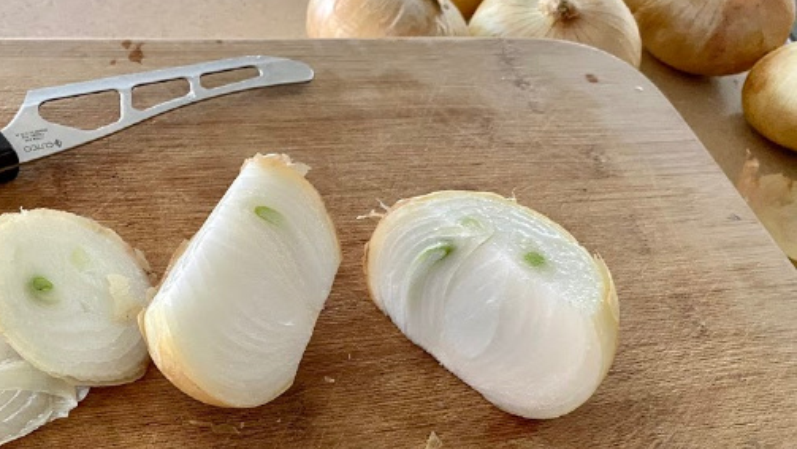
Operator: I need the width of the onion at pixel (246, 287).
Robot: 2.1 inches
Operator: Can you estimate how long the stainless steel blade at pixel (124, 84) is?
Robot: 4.9 inches
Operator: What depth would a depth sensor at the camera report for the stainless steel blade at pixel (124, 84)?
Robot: 23.0 inches
